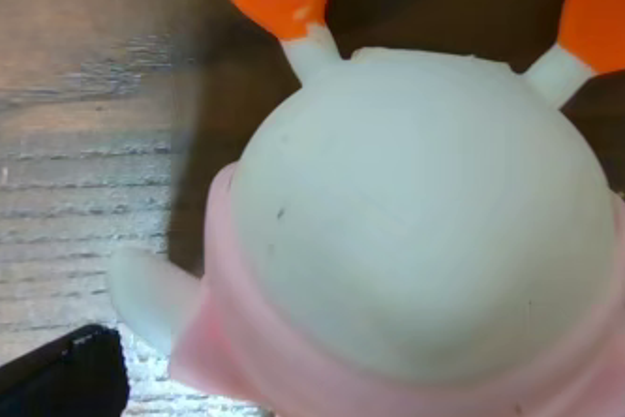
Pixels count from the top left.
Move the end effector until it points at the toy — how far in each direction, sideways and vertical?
0.0cm to the right; 2.8cm up.
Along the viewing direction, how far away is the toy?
Around 6.7cm.
